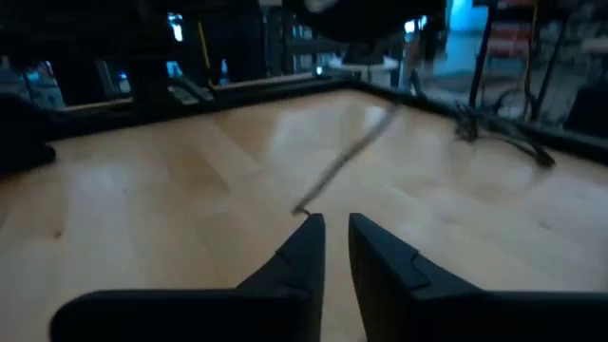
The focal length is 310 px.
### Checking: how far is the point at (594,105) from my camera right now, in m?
1.425m.

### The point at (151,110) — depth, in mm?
459mm.

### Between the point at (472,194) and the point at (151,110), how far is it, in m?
0.436m.

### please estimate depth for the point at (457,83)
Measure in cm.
373.6cm.

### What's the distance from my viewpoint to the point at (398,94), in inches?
20.8in.

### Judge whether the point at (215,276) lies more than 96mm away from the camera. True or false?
True.

